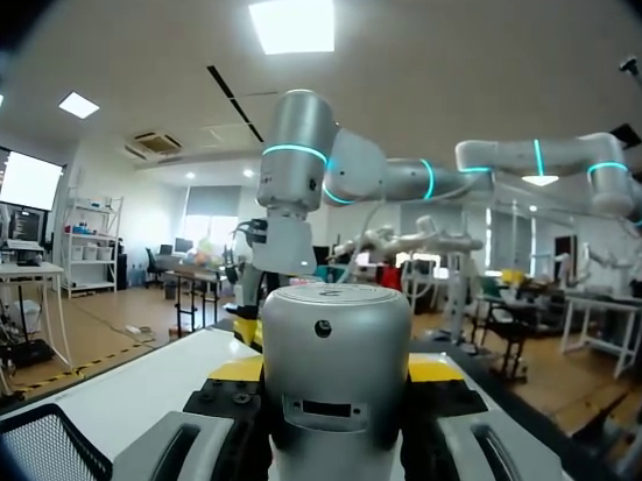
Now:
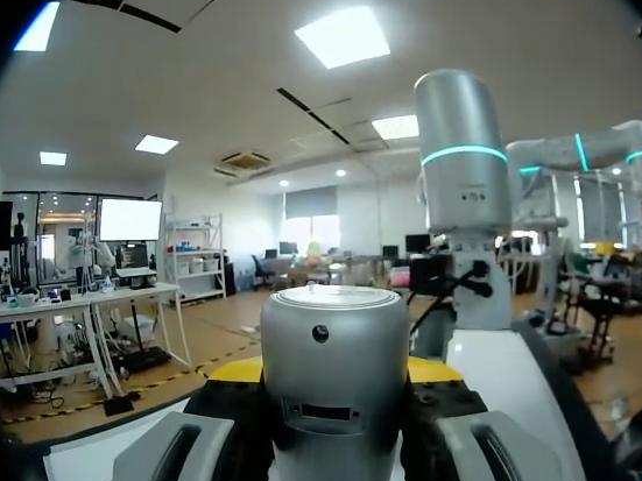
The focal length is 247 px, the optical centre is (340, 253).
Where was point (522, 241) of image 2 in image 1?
[427, 263]
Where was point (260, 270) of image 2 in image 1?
[153, 266]
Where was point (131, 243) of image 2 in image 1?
[25, 211]
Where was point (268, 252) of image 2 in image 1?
[163, 247]
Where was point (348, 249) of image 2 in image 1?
[243, 254]
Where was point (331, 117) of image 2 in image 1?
[252, 109]
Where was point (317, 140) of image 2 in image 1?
[233, 132]
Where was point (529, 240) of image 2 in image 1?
[433, 263]
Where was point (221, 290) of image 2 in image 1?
[113, 283]
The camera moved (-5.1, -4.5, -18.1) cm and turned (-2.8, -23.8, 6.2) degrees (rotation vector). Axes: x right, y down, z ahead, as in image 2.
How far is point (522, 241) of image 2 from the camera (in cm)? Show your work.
Same point in image 1: (427, 263)
Lens distortion: too large to triangulate
Depth by eye ≈ 389.4 cm
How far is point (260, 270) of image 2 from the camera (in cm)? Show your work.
Same point in image 1: (153, 266)
Lens distortion: too large to triangulate
Depth by eye ≈ 562.3 cm
